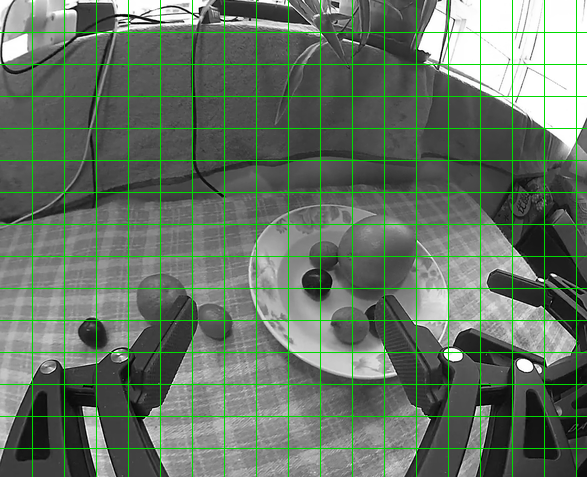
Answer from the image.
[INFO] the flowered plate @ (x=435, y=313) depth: 211 mm
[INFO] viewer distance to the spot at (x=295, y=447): 145 mm
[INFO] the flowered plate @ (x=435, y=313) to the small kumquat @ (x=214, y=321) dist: 182 mm
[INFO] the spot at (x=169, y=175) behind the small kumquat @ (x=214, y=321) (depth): 105 mm
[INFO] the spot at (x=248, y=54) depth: 228 mm
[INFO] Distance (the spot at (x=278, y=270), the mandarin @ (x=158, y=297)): 101 mm
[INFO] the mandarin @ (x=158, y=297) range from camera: 178 mm
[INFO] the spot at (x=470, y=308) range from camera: 249 mm
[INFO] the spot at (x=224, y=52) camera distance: 218 mm
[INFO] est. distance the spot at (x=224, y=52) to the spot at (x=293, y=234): 194 mm
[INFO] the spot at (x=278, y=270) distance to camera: 231 mm
